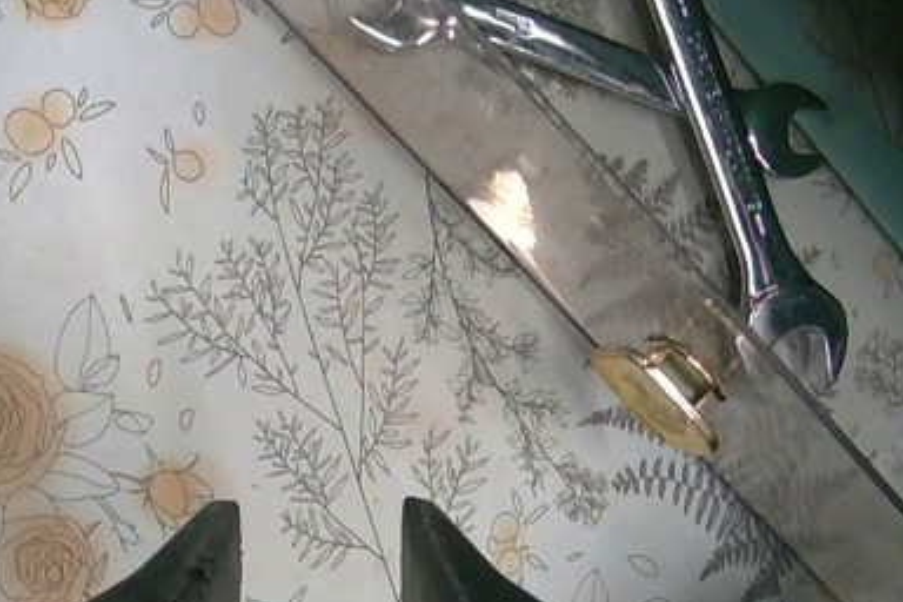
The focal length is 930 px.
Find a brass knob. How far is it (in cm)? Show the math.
Position in the image: (664, 382)
Edge pixels: (627, 347), (718, 438)
Apparent size = sqrt((718 - 627)**2 + (438 - 347)**2) = 129 px
True size ~ 3.3 cm
Distance = focal length * true size / apparent size = 930 * 3.3 / 129 = 23.8 cm
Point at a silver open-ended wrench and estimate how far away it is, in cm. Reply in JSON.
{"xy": [800, 320], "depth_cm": 28.3}
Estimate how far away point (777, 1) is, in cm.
28.8
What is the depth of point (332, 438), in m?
0.27
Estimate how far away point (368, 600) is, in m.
0.27
